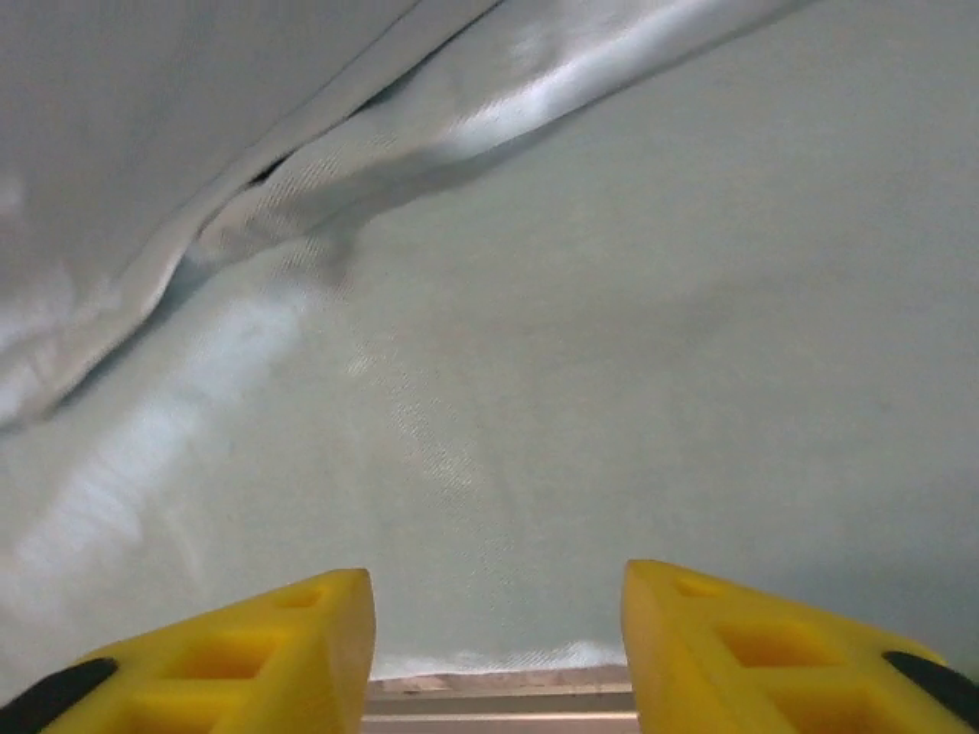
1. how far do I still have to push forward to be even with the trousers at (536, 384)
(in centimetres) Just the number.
11.2
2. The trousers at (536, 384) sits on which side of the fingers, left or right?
right
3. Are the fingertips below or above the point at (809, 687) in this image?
above
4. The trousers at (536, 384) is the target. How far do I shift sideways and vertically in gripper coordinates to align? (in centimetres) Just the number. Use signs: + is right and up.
[1.5, -2.0]
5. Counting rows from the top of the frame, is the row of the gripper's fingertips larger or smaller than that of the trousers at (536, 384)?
larger
